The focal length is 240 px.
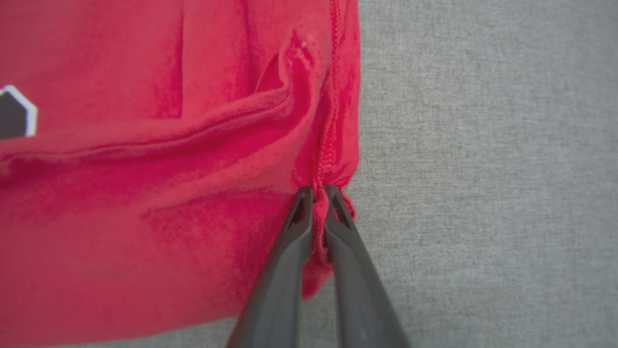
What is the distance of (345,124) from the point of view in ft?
0.318

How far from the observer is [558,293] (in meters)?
0.101

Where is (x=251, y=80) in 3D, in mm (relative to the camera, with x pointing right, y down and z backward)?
(-24, -38, -99)

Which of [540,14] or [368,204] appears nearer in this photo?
[368,204]

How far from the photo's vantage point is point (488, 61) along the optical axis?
0.366 ft

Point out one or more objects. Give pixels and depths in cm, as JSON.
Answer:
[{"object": "garment", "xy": [145, 169], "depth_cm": 9.4}]

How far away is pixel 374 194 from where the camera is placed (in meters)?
0.098

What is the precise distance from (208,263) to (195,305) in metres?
0.017

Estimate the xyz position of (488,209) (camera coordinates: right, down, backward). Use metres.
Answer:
(0.078, 0.016, -0.102)

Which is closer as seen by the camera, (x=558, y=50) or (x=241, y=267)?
(x=241, y=267)

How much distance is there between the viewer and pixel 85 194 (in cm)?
9.1

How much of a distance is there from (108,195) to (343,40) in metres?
0.115

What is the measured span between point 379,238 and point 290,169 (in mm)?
45

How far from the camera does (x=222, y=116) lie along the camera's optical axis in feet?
0.299

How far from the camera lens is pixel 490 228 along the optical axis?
0.101 metres

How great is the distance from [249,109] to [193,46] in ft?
0.126

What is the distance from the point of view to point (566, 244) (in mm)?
104
